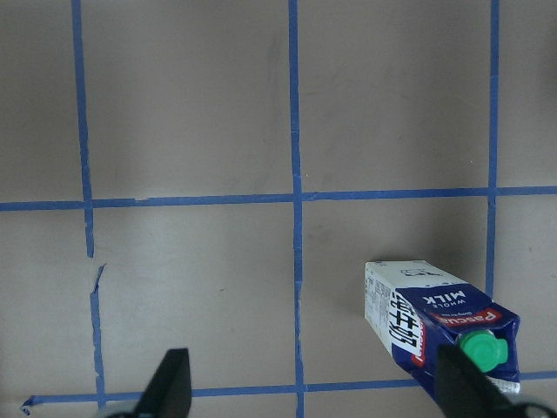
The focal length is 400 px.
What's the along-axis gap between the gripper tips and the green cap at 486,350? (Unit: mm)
About 139mm
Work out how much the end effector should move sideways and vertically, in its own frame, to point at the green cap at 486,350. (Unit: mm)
143mm to the right; 65mm down
